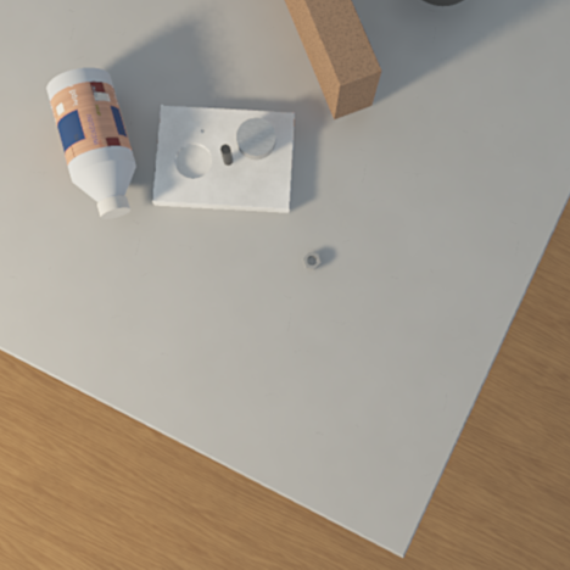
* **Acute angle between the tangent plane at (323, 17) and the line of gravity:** 90°
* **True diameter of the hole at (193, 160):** 4 cm
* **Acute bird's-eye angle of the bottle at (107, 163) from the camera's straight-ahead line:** 17°
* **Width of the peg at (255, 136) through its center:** 4 cm
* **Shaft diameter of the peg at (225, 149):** 1 cm
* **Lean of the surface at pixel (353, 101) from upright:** 0°
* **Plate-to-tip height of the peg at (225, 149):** 4 cm
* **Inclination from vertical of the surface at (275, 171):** 90°
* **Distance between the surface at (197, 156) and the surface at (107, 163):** 10 cm
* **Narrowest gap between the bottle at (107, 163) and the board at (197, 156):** 2 cm
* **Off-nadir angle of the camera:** 9°
